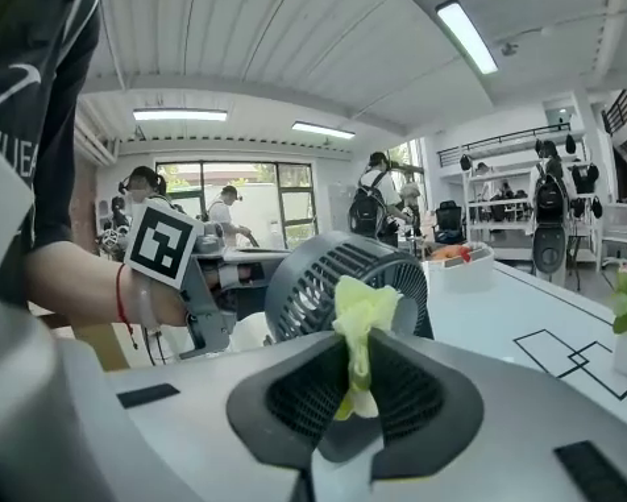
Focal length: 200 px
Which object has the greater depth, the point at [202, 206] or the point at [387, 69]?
the point at [202, 206]
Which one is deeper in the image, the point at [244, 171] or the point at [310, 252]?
the point at [244, 171]
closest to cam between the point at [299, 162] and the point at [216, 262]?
the point at [216, 262]
